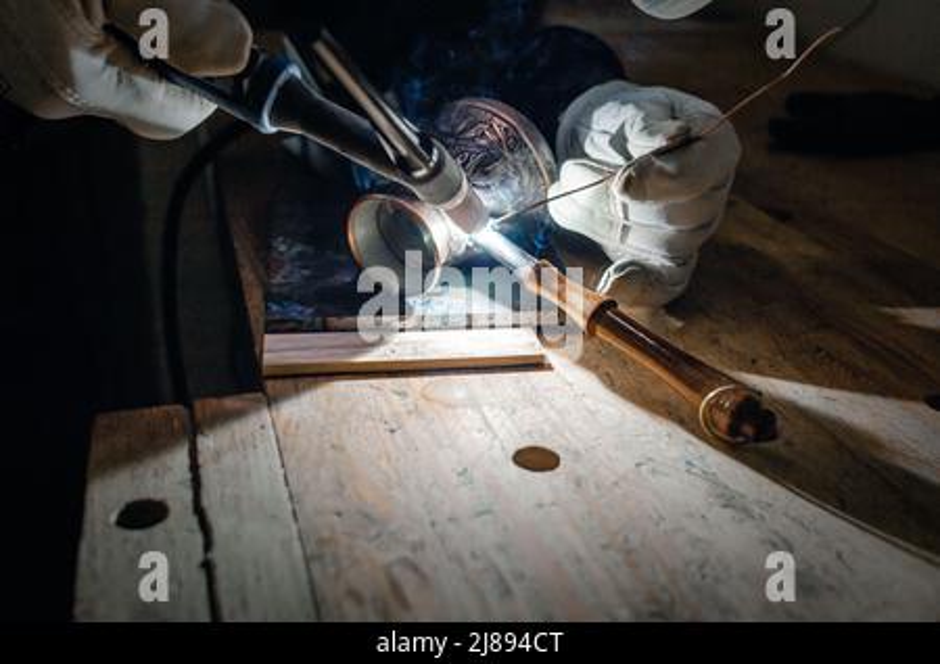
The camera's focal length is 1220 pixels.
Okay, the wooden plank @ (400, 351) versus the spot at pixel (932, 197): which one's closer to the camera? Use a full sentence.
Looking at the wooden plank @ (400, 351) and the spot at pixel (932, 197), what sits nearer the lens is the wooden plank @ (400, 351).
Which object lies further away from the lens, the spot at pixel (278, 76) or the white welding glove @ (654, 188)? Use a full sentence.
Depth comparison of the spot at pixel (278, 76) and the white welding glove @ (654, 188): the farther is the white welding glove @ (654, 188).
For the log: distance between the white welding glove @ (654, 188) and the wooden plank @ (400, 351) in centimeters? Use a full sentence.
Measured in 3D, the distance from the white welding glove @ (654, 188) to the wooden plank @ (400, 351) is 17.2 centimeters.
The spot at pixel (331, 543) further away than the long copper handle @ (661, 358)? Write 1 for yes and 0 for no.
0
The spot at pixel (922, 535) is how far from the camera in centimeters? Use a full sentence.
Looking through the camera, the spot at pixel (922, 535) is about 55.9 centimeters away.
